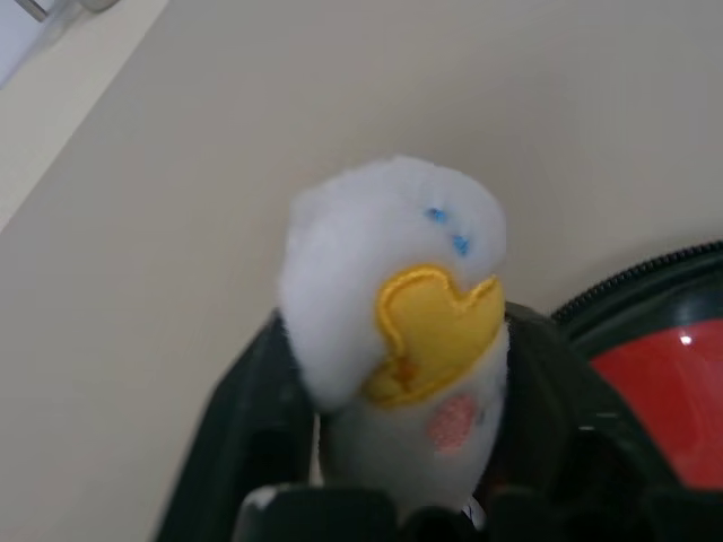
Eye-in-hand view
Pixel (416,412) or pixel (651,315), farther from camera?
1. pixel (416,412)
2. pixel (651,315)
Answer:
2
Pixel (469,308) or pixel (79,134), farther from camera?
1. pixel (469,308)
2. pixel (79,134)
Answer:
2
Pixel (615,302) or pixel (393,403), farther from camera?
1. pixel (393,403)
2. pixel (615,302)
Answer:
2
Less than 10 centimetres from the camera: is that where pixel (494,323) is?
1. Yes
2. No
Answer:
1
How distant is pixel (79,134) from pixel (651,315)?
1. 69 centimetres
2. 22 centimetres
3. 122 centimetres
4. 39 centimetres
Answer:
4
